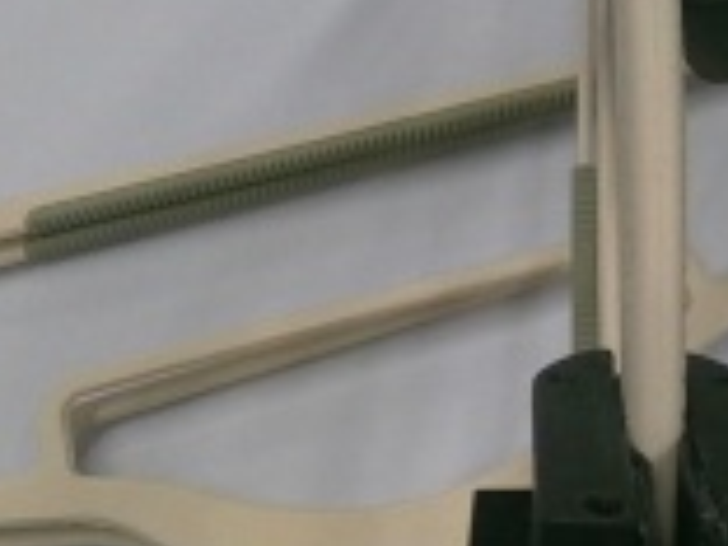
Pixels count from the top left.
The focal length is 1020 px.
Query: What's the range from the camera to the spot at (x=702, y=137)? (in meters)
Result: 0.274 m.
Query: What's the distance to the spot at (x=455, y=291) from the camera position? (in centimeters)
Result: 24.7 cm.
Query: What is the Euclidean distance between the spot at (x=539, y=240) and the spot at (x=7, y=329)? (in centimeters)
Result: 13.2 cm.
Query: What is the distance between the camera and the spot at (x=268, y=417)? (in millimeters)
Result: 238 mm.
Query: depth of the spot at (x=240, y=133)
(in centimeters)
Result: 29.4 cm.
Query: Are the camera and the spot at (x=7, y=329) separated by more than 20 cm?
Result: Yes.
